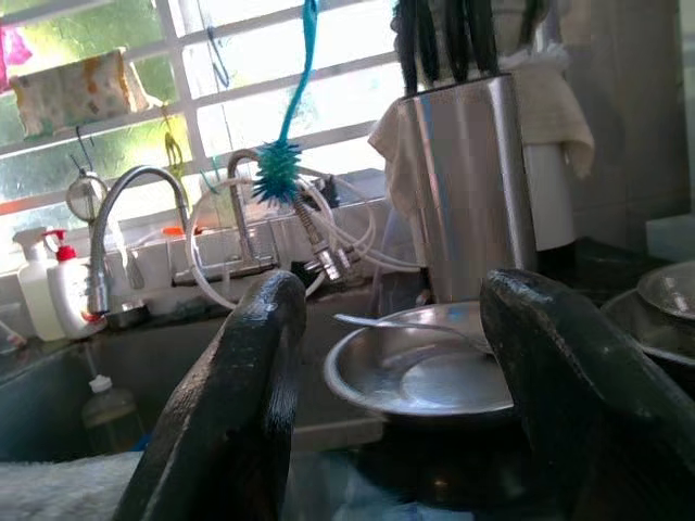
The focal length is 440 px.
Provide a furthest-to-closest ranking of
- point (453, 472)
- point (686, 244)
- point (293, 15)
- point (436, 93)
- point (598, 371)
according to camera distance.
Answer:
point (293, 15) → point (686, 244) → point (436, 93) → point (453, 472) → point (598, 371)

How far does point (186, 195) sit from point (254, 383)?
2.459ft

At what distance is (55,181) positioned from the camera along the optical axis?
813 millimetres

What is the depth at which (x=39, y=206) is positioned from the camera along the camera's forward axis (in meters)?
0.818

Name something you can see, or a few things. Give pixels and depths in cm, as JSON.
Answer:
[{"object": "spoon", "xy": [368, 322], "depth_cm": 41.0}]

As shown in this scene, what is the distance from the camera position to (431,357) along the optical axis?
1.285 ft

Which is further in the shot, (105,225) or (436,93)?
(105,225)

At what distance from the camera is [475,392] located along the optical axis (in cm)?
33.1

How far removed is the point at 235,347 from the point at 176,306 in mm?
751

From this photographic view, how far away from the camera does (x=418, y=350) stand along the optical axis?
15.85 inches

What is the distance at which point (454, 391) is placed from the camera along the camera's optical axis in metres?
0.338

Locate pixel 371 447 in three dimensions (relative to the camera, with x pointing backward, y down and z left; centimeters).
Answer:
(-28.6, 12.8, -1.6)

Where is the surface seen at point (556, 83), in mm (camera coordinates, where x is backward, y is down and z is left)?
(-555, -220, -268)

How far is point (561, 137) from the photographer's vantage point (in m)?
0.550

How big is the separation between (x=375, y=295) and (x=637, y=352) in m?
0.617

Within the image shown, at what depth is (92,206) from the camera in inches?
30.70

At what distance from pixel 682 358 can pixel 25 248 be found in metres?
0.945

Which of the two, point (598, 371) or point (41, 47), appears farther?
point (41, 47)
